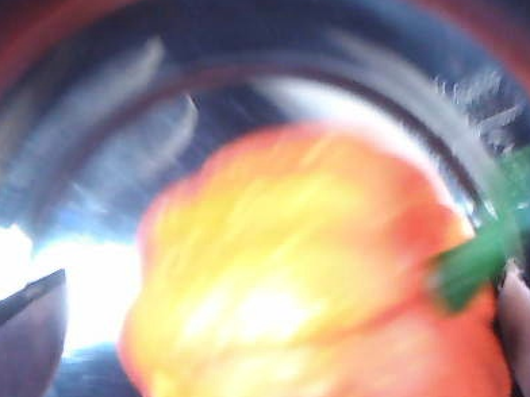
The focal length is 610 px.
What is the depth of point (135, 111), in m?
0.177
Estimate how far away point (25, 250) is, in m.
0.168
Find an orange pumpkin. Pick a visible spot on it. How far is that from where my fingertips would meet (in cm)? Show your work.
Where the fingertips would meet: at (287, 284), depth ≈ 13.4 cm
Orange pumpkin: at (284, 320), depth ≈ 9.6 cm
Ahead = object depth − fingertip depth = 9.6 − 13.4 = -3.8 cm
Right of the fingertips ≈ 0.0 cm
Down from the fingertips ≈ -0.2 cm
Total distance = √(ahead² + right² + down²) = √((-3.8)² + 0.0² + (-0.2)²) = 3.8 cm
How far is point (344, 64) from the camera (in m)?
0.179
